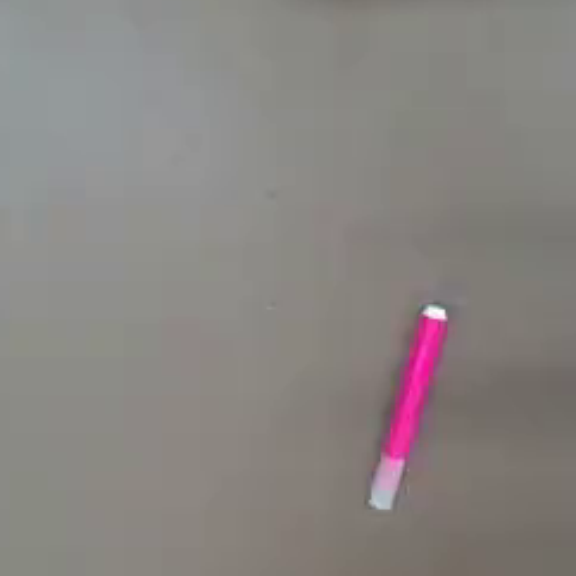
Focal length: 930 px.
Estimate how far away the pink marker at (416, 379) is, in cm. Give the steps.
True span ≈ 13.3 cm
Edges: (378, 507), (438, 307)
Apparent span = √((438 - 378)² + (507 - 307)²) = 209 px
Distance = focal length · true span / apparent span = 930 · 13.3 / 209 = 59.2 cm
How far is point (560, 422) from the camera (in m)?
0.585
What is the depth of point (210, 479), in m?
0.592
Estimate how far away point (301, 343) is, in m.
0.571
